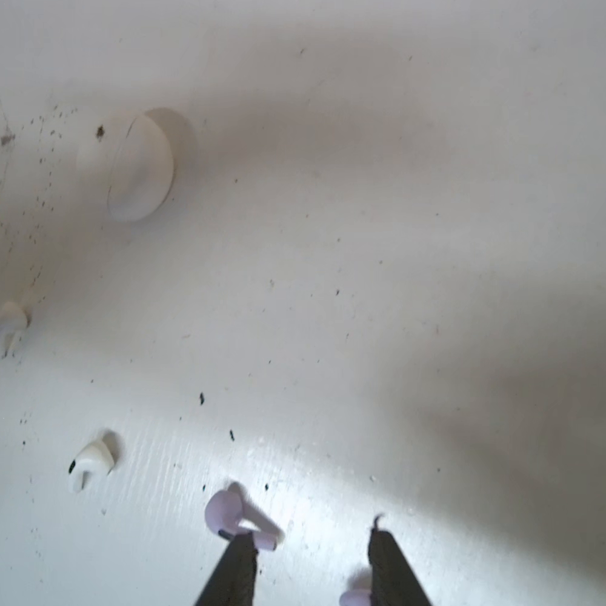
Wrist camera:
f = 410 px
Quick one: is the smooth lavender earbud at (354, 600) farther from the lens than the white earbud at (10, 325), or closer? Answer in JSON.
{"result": "closer"}
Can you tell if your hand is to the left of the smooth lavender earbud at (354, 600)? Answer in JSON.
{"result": true}
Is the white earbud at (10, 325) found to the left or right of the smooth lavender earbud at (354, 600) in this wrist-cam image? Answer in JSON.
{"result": "left"}
